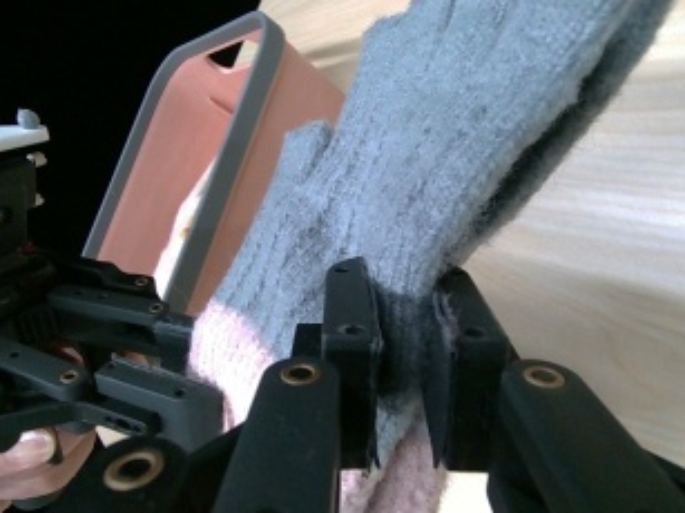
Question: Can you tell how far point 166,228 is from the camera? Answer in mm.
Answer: Somewhere near 460 millimeters.

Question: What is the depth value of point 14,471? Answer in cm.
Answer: It's roughly 18.0 centimeters from the lens.

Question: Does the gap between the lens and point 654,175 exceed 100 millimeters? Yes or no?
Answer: yes

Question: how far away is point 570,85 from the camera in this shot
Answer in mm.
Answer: I'd say 84 millimeters.

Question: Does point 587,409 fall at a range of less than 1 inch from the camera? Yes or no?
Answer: no

